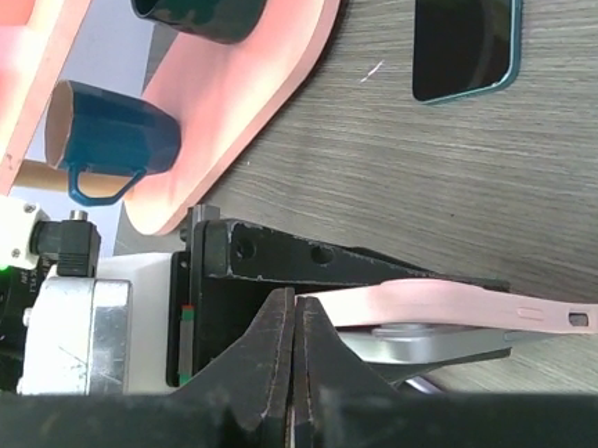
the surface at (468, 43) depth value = 31.9 centimeters.
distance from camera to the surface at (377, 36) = 38.8 centimeters.
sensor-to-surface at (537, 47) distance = 29.1 centimeters.
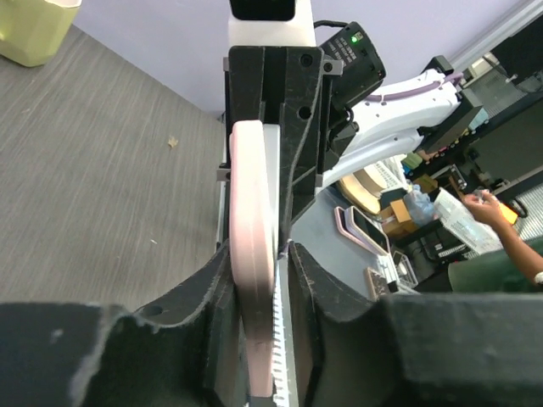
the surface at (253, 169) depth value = 11.3 centimeters.
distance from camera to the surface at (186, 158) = 57.4 centimeters.
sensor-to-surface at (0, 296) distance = 29.2 centimeters.
